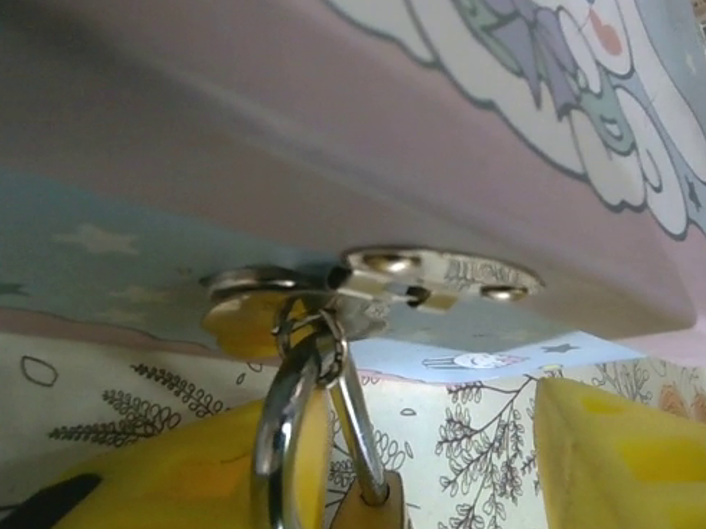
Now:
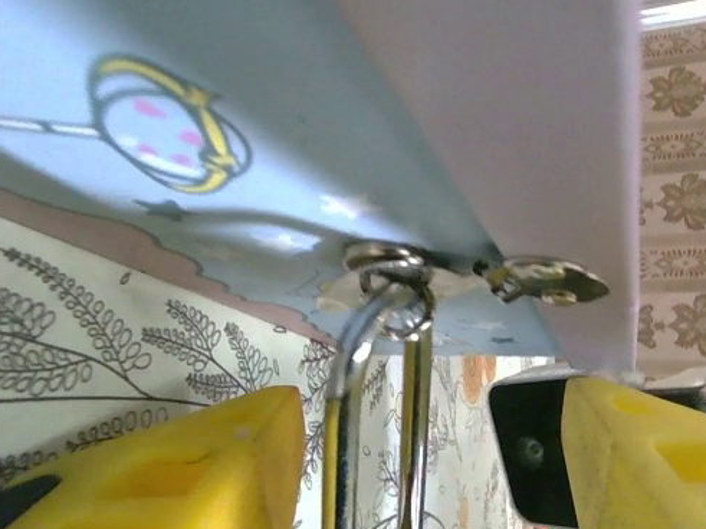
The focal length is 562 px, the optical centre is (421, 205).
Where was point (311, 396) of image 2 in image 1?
[455, 477]
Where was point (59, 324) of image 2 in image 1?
[184, 423]
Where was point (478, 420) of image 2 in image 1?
hidden
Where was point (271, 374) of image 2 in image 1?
[403, 457]
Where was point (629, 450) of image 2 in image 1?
on the gripper
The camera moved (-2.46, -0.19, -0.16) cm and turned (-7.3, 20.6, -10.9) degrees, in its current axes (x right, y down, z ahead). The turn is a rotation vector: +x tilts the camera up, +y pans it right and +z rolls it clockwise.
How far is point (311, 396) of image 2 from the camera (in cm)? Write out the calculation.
Match in image 1: (455, 477)
Lens distortion: small
Without the rotation = (455, 477) rotated by (7.3, -20.6, 10.9) degrees = (205, 388)
Shift in x = 205 - 311 = -106 px
Pixels from centre = 205 - 421 = -216 px
Depth = (focal length * move right - pixels from centre * move ahead) / shift = (562 * (-2.46) - (-216) * (-0.16)) / (-106) = (-1382.52 - 34.56) / (-106) = -1417.08 / (-106) = 13.4 cm
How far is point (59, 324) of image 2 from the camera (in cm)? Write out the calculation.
Match in image 1: (184, 423)
Lens distortion: small
Without the rotation = (184, 423) rotated by (7.3, -20.6, 10.9) degrees = (-136, 311)
Shift in x = -136 - 59 = -195 px
Pixels from centre = -136 - 421 = -557 px
Depth = (focal length * move right - pixels from centre * move ahead) / shift = (562 * (-2.46) - (-557) * (-0.16)) / (-195) = (-1382.52 - 89.12) / (-195) = -1471.64 / (-195) = 7.5 cm
